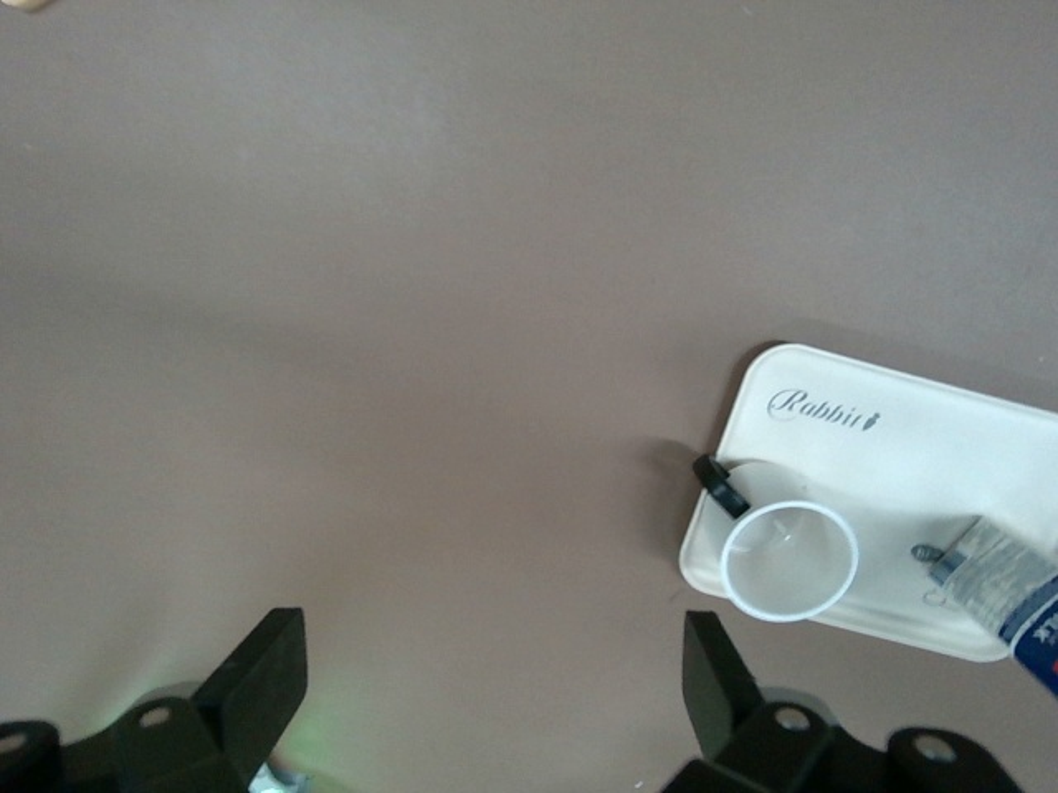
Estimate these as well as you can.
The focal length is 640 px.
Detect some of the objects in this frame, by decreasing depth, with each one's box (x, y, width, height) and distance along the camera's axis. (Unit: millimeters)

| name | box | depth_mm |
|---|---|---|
| white mug | [694, 456, 166, 165] | 527 |
| white plastic tray | [679, 344, 379, 317] | 509 |
| clear plastic bottle | [929, 517, 129, 179] | 458 |

